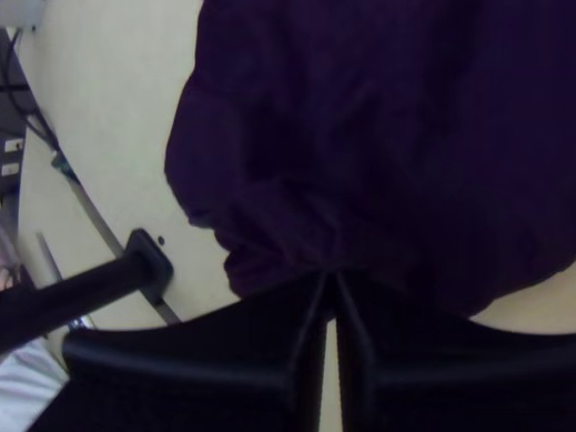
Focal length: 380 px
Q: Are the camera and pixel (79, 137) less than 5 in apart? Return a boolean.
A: False
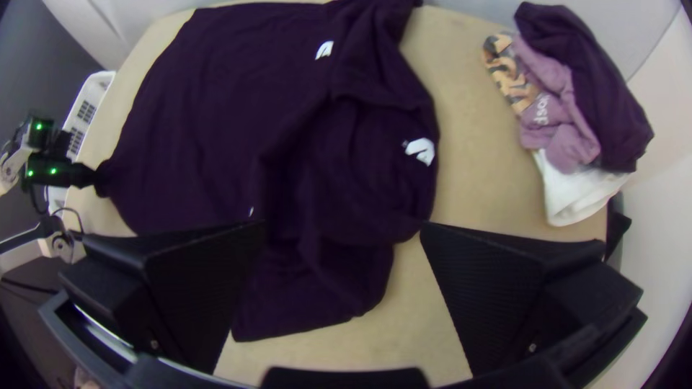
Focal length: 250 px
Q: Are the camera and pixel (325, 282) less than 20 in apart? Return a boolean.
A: True
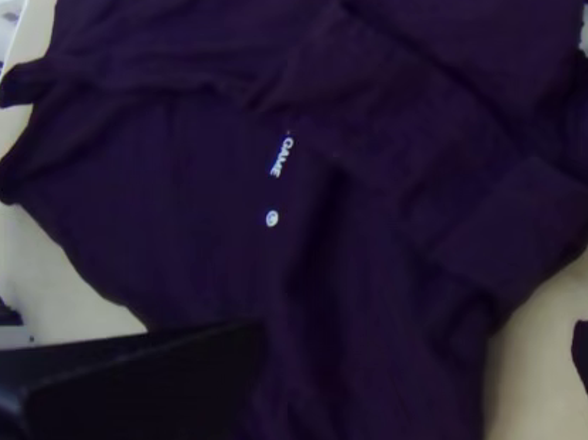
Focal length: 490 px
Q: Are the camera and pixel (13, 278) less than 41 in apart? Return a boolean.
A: True
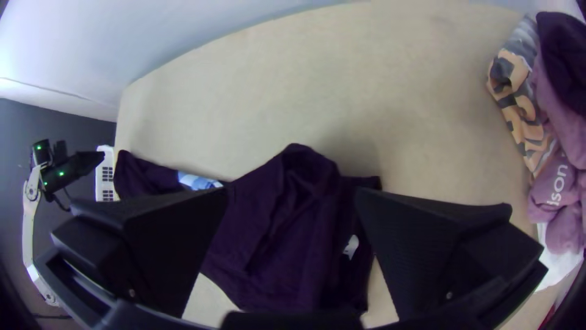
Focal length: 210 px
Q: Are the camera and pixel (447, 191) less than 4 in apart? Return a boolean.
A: False
